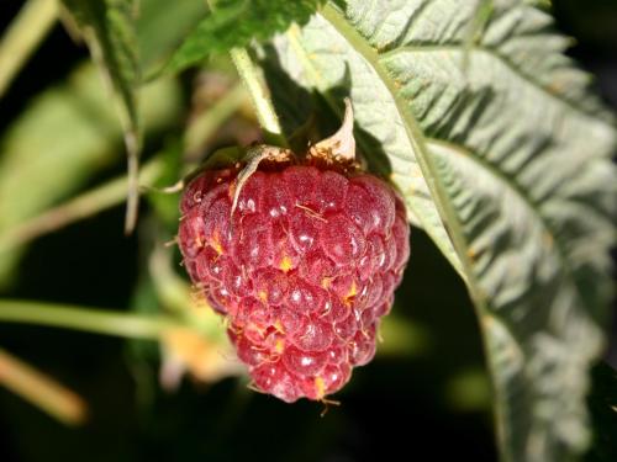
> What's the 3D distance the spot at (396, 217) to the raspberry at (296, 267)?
10 mm.
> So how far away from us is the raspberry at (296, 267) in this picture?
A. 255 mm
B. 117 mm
B.
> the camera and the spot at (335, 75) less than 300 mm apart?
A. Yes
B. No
A.
